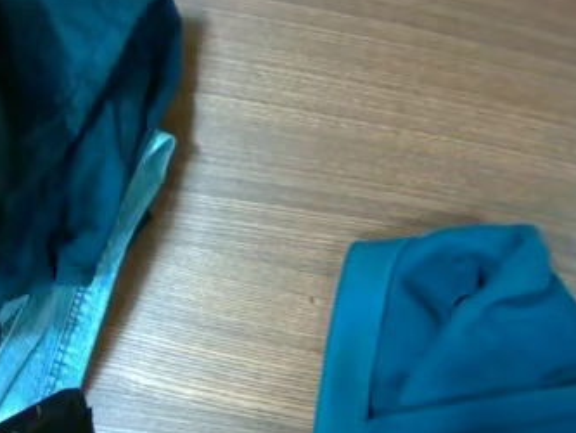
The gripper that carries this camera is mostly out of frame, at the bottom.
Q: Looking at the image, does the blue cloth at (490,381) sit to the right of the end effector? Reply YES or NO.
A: YES
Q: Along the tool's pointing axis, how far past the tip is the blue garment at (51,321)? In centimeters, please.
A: About 20.4 centimeters, forward only.
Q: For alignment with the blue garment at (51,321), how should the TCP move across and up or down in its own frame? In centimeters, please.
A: Move the gripper 19.2 centimeters left and 13.1 centimeters down.
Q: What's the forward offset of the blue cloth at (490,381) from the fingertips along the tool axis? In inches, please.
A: 8.3 inches or so.
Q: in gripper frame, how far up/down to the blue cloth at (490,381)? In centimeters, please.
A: The gripper's vertical error to the blue cloth at (490,381), expressed in its own frame, is 18.2 centimeters down.
